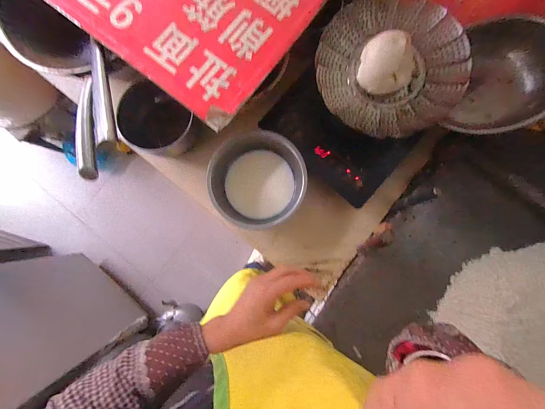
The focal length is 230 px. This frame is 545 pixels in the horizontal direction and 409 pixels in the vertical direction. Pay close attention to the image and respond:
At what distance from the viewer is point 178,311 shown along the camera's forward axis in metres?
1.250

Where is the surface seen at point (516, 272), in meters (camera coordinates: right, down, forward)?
(0.522, 0.146, 0.501)

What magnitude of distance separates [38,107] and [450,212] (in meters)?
1.902

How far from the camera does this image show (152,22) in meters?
0.432

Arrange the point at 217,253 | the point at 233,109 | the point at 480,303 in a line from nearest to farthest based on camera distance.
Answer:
the point at 233,109 → the point at 480,303 → the point at 217,253

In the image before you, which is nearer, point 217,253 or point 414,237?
point 414,237

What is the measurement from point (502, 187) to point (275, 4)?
626mm

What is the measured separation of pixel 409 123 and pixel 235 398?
18.43 inches

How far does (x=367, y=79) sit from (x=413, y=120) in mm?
109

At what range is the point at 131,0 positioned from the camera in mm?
435

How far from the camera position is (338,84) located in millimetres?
434

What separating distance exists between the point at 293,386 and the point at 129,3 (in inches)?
25.47

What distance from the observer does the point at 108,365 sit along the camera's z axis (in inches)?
11.75

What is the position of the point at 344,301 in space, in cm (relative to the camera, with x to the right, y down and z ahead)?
(16.3, 21.9, 53.1)

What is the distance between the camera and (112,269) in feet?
4.796

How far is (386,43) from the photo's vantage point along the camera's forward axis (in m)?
0.374

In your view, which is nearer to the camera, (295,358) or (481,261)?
(295,358)

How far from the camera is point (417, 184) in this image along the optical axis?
530 mm

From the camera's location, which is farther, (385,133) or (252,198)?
(252,198)

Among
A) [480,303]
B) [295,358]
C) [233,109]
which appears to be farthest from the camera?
[480,303]

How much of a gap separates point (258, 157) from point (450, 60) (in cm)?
40.4

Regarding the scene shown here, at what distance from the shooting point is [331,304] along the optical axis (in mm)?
531

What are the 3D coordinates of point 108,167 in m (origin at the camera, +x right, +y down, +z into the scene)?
(-0.968, -0.219, 1.386)
